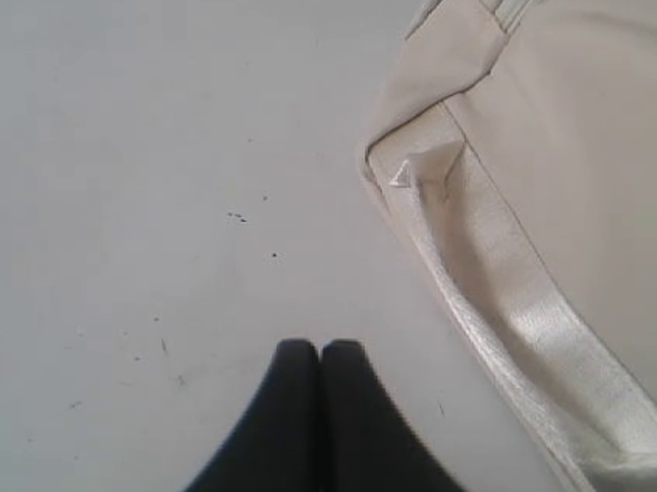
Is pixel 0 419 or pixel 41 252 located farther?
pixel 41 252

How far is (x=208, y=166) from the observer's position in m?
0.344

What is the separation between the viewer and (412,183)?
0.293 m

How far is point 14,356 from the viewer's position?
0.277m

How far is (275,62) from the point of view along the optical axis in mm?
400

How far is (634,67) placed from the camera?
9.64 inches

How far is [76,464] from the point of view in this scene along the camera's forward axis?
0.822 feet

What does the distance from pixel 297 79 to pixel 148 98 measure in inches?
3.01

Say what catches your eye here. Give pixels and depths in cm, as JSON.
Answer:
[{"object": "bag", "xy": [651, 87], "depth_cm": 23.9}, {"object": "pale strap", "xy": [519, 320], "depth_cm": 25.6}]

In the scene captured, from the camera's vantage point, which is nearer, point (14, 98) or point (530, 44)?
point (530, 44)

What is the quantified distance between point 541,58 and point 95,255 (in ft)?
0.625

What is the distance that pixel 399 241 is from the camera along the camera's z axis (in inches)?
12.26

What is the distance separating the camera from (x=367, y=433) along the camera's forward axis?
0.089 m

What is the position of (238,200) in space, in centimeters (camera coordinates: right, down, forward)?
(-3.9, -1.9, 32.9)

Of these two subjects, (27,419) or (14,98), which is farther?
(14,98)

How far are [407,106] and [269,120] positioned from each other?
72 mm

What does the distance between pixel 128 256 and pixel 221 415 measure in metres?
0.083

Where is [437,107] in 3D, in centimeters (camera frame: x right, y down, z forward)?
(4.7, -5.9, 32.7)
